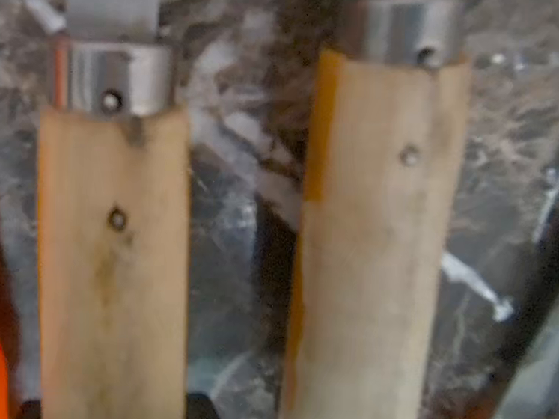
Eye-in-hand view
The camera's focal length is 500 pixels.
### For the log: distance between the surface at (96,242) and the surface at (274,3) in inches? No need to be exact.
2

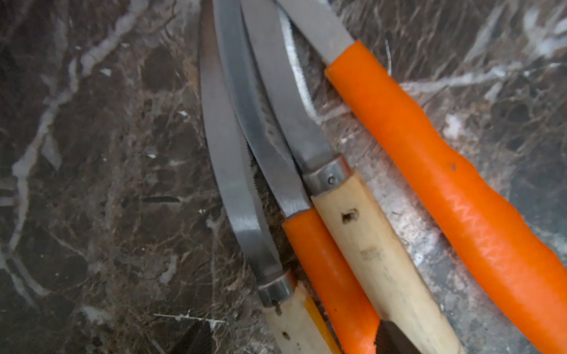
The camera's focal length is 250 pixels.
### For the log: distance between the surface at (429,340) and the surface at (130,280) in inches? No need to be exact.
5

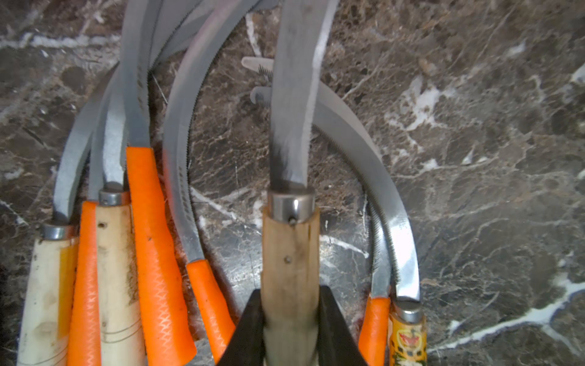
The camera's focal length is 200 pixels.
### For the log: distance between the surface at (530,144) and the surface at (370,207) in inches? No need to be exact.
4

